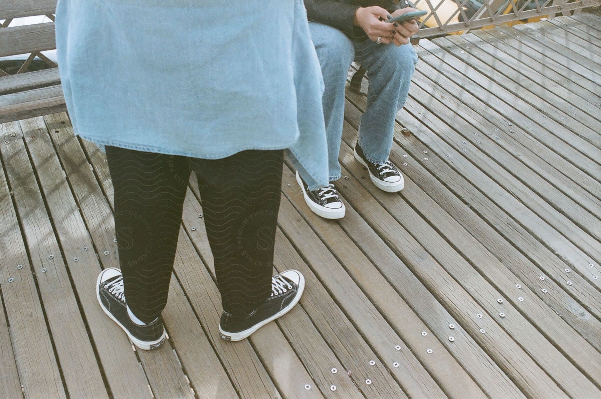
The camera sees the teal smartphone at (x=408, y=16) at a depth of 215.4 centimeters.
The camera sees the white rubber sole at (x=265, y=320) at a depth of 204.1 centimeters.
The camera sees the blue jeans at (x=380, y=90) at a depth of 242.7 centimeters.
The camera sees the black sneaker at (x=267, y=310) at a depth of 203.6 centimeters.
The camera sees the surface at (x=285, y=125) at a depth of 155.8 centimeters.
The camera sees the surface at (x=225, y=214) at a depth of 167.0 centimeters.
